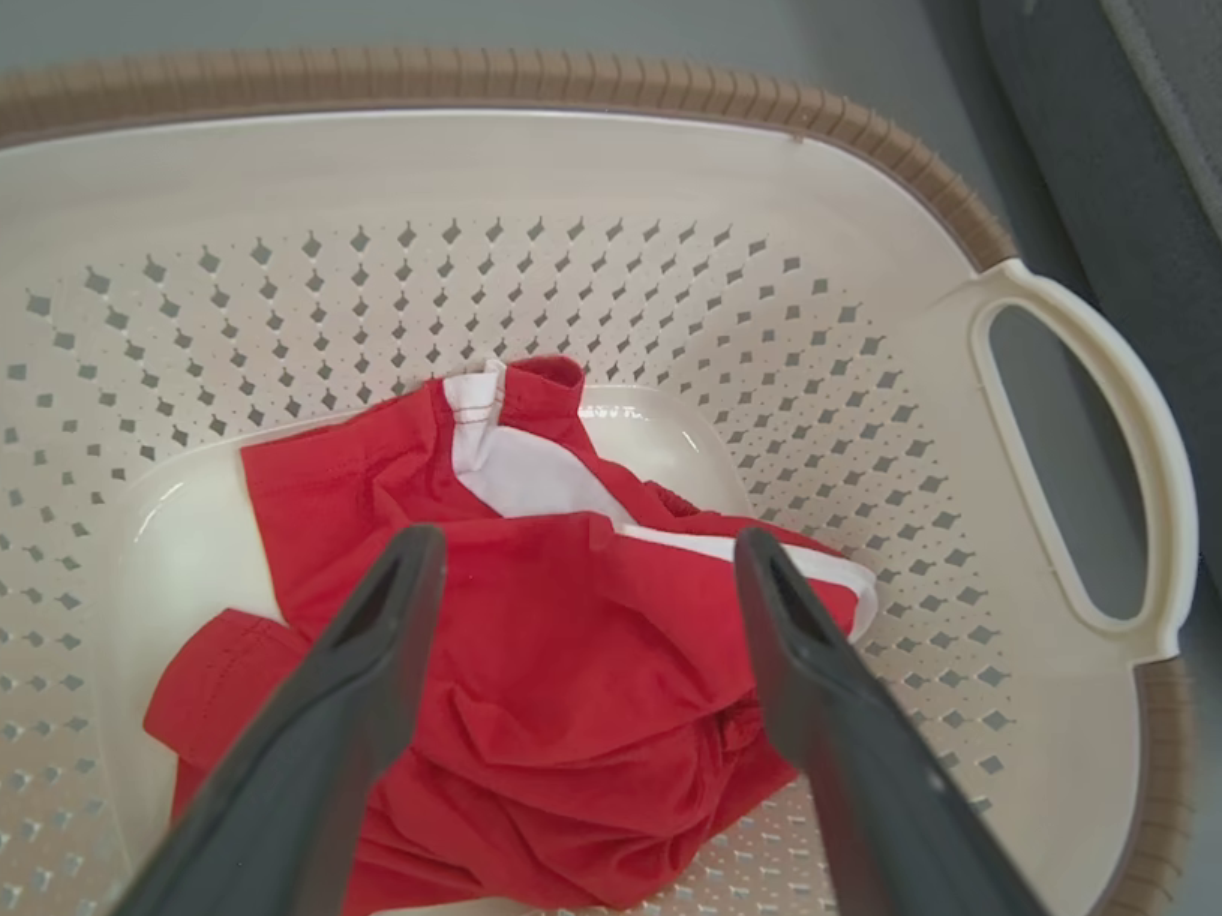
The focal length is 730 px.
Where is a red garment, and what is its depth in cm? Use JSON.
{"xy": [587, 759], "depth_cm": 22.2}
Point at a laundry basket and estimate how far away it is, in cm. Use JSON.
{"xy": [101, 269], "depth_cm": 18.0}
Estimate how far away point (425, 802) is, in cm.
23.4
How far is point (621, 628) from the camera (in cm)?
23.5
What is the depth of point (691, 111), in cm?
20.0
